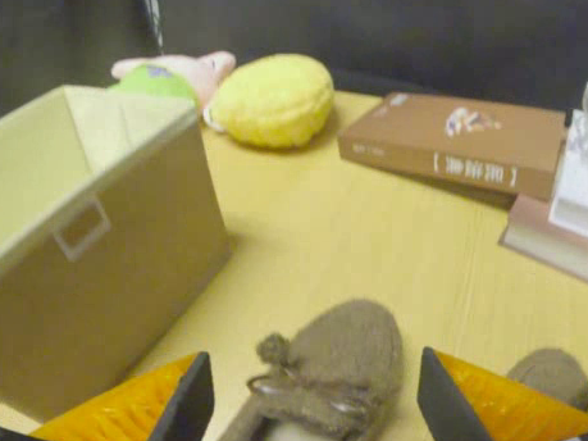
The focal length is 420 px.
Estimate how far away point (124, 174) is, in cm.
26.0
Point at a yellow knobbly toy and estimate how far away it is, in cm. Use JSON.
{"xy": [273, 101], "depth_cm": 50.5}
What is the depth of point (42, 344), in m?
0.21
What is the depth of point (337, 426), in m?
0.22
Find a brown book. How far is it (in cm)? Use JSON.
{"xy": [478, 144], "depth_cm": 44.9}
